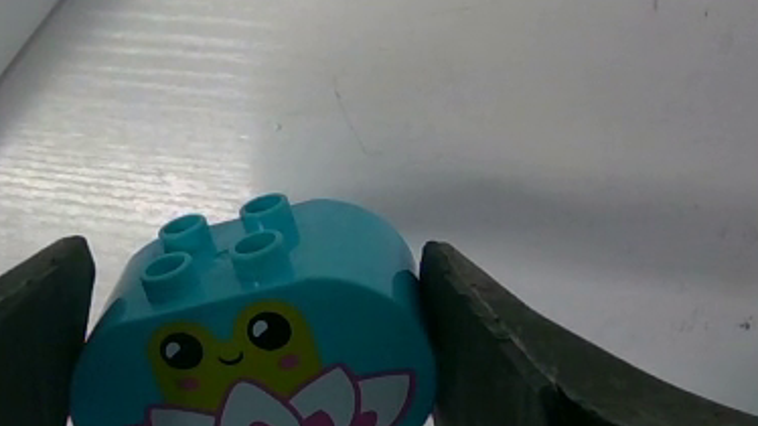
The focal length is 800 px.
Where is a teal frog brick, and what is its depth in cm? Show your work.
Position in the image: (248, 378)
Edge pixels: (73, 378), (419, 311)
Apparent size = √((419 - 73)² + (378 - 311)²) = 352 px
Physical size ≈ 5.6 cm
Distance from the camera = focal length × physical size / apparent size = 800 × 5.6 / 352 = 12.7 cm
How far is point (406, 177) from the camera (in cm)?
20.8
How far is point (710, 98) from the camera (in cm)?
18.9
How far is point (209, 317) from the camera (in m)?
0.12
